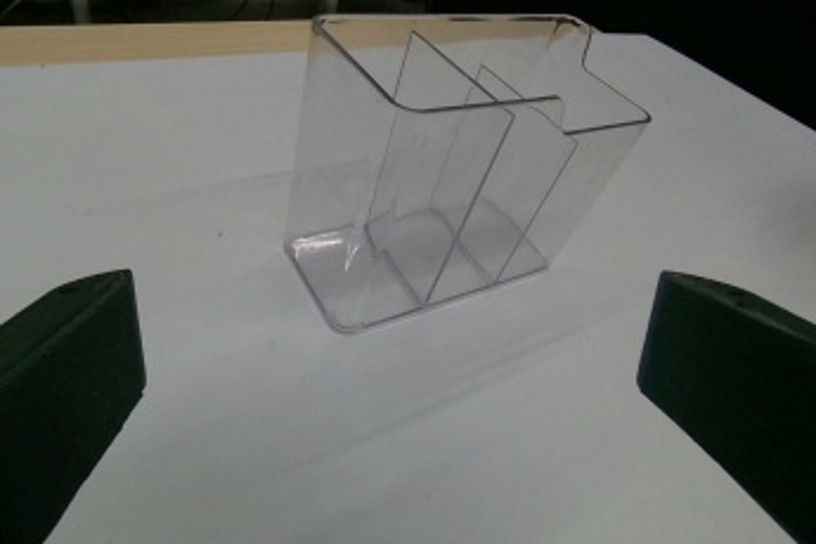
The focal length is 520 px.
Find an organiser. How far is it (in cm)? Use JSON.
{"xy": [460, 166], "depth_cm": 16.2}
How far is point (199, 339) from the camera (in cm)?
19.3
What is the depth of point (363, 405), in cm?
18.8
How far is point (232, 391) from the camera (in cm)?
18.2
